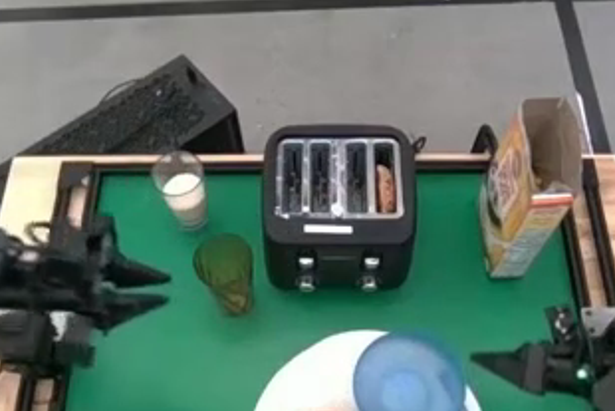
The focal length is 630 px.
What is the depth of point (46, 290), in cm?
67.5
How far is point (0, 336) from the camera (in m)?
0.90
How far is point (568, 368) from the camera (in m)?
0.77
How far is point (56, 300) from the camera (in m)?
0.69
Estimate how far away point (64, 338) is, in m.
0.64
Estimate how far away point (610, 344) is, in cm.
92.4
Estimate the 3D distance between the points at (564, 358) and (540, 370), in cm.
7.5
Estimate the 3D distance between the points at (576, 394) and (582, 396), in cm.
1.1
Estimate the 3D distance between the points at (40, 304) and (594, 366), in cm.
64.5
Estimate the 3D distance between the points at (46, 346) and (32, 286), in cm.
29.2
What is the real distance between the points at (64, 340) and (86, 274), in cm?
11.4
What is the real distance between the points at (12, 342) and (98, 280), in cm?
27.2
